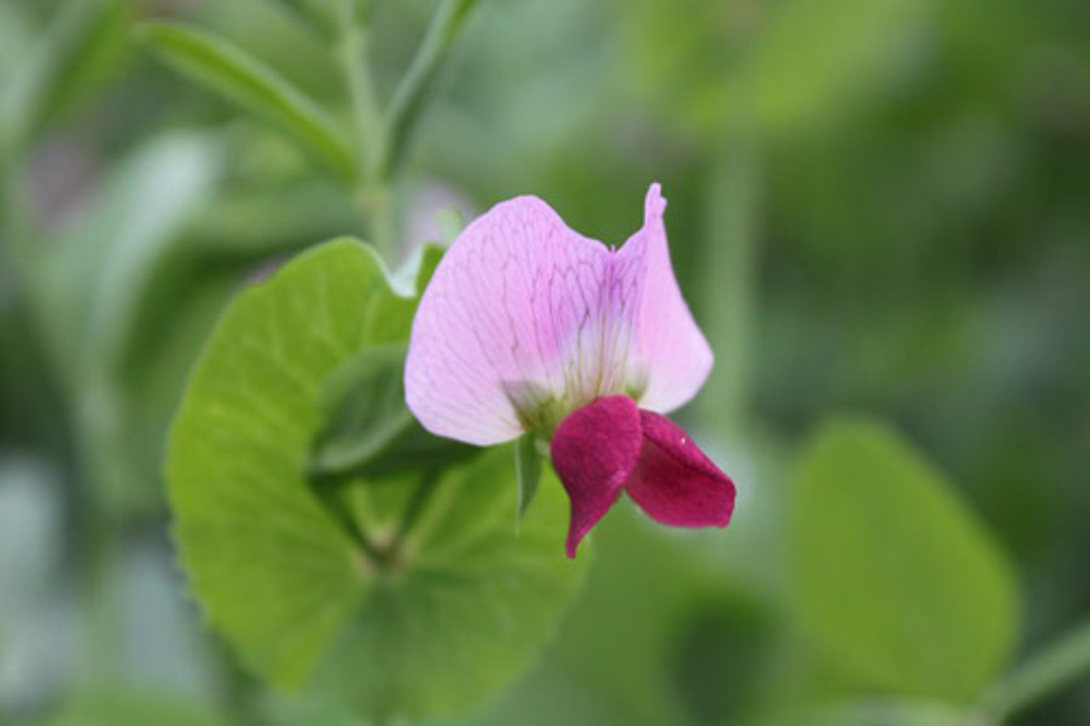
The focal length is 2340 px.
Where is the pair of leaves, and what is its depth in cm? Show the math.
Position in the image: (308, 554)
Edge pixels: (225, 315), (469, 703)
Size in the image = √((469 - 225)² + (703 - 315)²) = 458 px
Physical size ≈ 4.3 cm
Distance from the camera = focal length · physical size / size in the image = 2340 · 4.3 / 458 = 22.0 cm
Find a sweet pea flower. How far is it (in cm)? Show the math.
Position in the image: (572, 363)
Edge pixels: (454, 240), (724, 524)
Size in the image = √((724 - 454)² + (524 - 240)²) = 392 px
Physical size ≈ 3.2 cm
Distance from the camera = focal length · physical size / size in the image = 2340 · 3.2 / 392 = 19.1 cm
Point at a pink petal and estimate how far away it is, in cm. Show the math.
Position in the image: (506, 323)
Edge pixels: (445, 434), (563, 223)
Size in the image = √((563 - 445)² + (434 - 223)²) = 242 px
Physical size ≈ 1.9 cm
Distance from the camera = focal length · physical size / size in the image = 2340 · 1.9 / 242 = 18.4 cm
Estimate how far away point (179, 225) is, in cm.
31.5
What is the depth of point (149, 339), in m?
0.321
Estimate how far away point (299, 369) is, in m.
0.211
